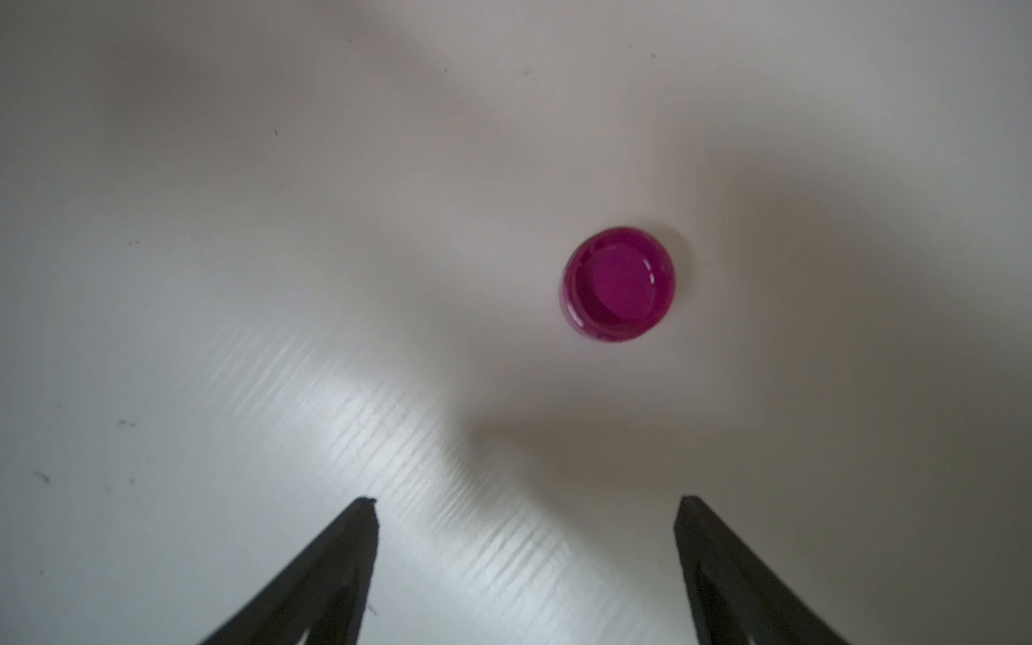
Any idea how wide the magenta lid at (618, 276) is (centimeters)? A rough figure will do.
4
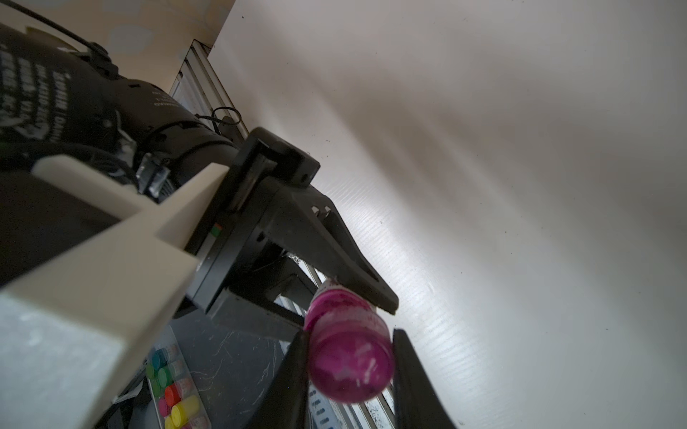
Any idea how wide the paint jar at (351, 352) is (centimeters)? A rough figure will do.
3
